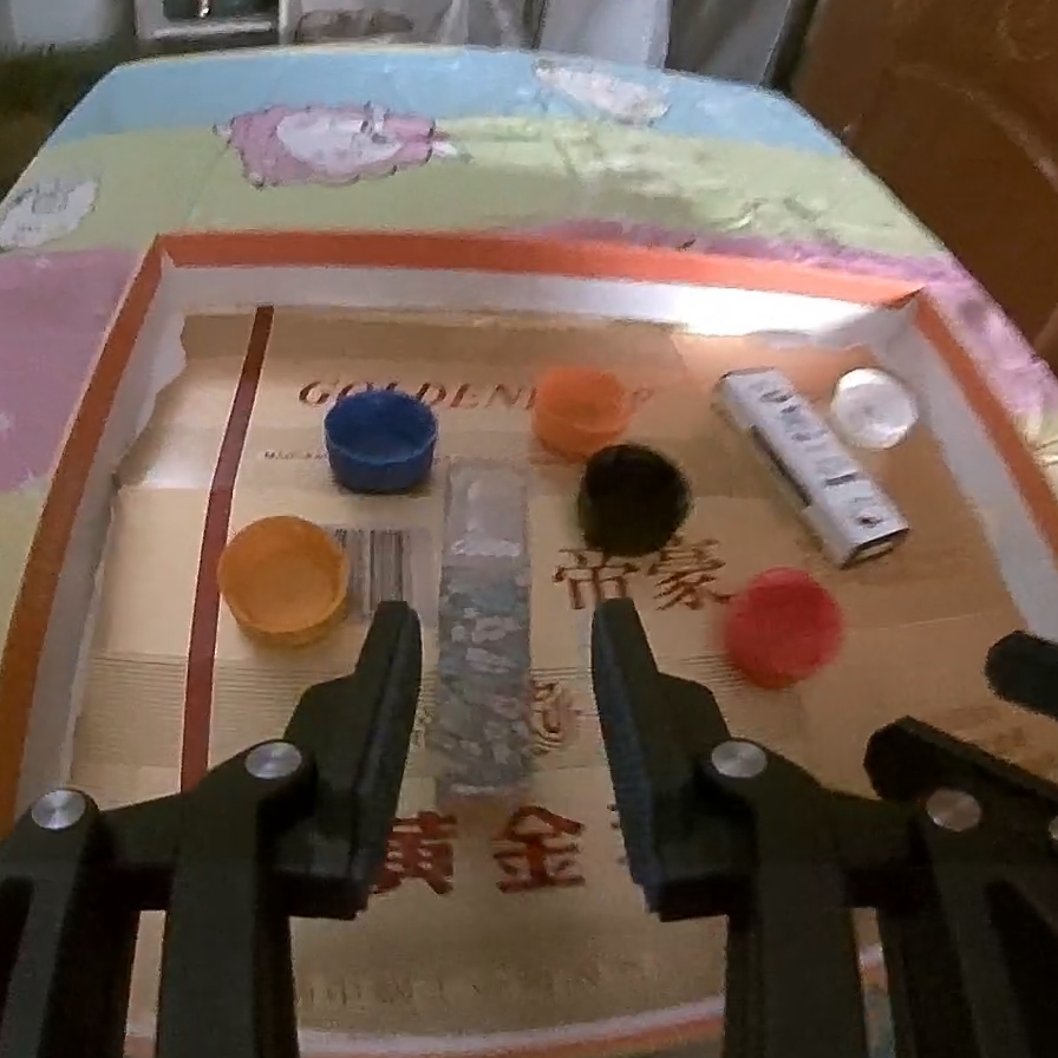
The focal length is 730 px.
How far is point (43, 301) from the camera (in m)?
0.234
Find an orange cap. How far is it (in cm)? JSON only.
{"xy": [580, 407], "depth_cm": 21.5}
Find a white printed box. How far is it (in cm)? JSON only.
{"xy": [810, 467], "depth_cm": 20.7}
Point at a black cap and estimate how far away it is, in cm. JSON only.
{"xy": [635, 496], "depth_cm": 18.9}
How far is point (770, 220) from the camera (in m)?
0.359
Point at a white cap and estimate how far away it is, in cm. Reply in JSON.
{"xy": [875, 407], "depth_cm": 23.9}
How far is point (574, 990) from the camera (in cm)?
11.8
